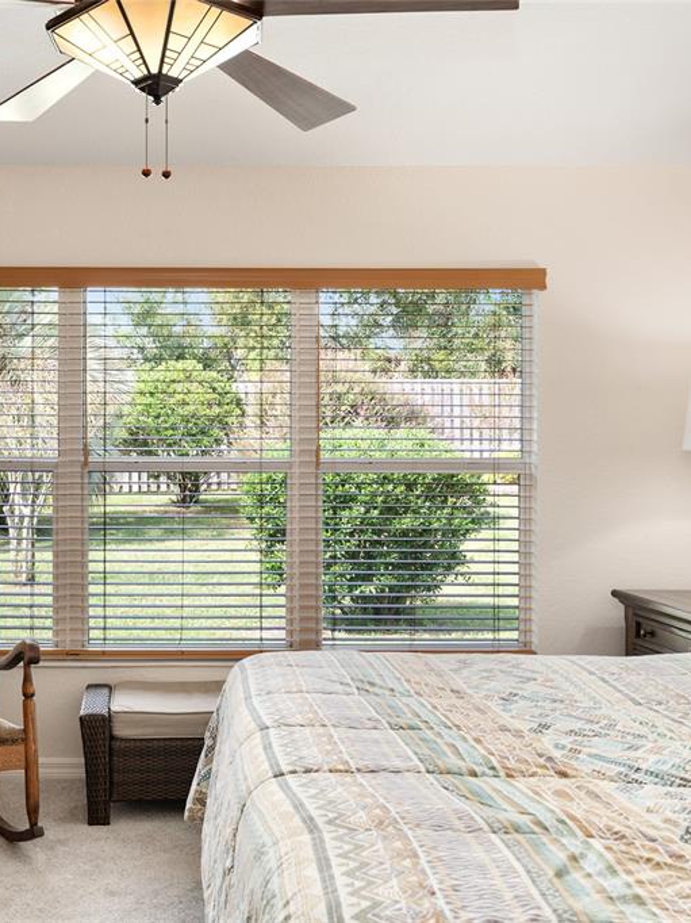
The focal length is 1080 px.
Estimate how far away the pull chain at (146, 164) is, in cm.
207.0
